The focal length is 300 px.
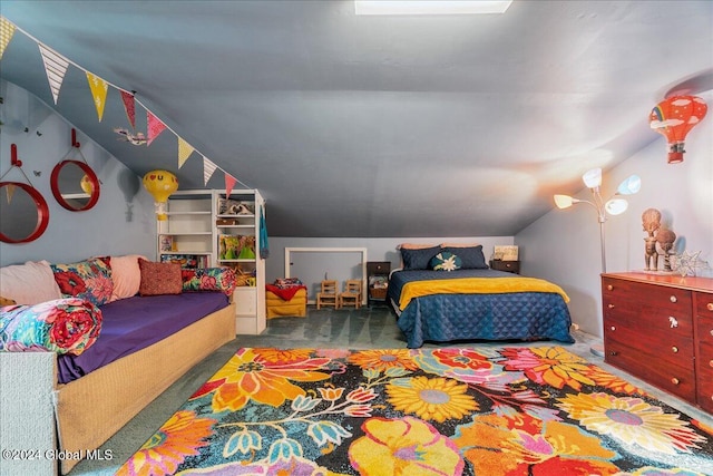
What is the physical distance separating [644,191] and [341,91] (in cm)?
278

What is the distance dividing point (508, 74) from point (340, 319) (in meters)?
3.04

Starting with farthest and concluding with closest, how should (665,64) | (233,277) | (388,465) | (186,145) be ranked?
(233,277) → (186,145) → (665,64) → (388,465)

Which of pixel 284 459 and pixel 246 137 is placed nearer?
pixel 284 459

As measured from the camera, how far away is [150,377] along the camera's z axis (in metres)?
1.90

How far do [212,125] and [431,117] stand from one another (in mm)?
1721

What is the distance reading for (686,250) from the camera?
229 centimetres

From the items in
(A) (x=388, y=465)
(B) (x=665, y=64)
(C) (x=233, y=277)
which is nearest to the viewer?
(A) (x=388, y=465)

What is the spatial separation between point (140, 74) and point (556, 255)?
4.49m

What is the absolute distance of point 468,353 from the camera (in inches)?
104

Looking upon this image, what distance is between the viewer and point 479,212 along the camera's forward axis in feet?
13.1

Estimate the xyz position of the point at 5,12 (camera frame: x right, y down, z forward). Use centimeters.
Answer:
(-169, -108, 144)

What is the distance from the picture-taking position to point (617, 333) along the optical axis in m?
2.33

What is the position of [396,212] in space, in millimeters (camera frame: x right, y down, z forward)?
(517, -335, 3920)

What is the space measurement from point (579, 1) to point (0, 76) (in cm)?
337

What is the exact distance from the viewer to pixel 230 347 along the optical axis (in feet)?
9.41

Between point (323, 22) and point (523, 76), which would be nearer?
point (323, 22)

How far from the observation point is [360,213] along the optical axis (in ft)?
12.9

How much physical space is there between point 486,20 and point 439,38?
0.23m

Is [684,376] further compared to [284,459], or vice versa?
[684,376]

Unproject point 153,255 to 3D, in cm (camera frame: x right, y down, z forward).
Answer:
(-234, 21, 346)

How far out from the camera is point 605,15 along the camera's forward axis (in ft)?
4.73

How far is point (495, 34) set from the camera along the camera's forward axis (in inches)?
60.1
